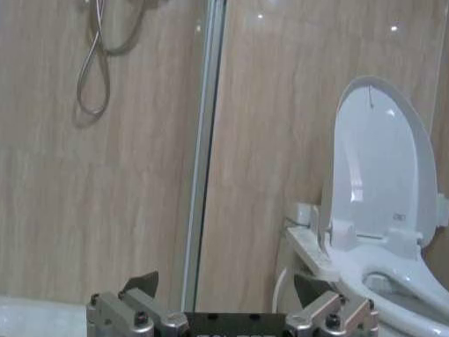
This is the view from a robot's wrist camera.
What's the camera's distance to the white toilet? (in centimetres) That's 102.2 centimeters.
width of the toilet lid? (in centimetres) About 37.5 centimeters across.
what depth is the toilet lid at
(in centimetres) It's about 106.2 centimeters away.
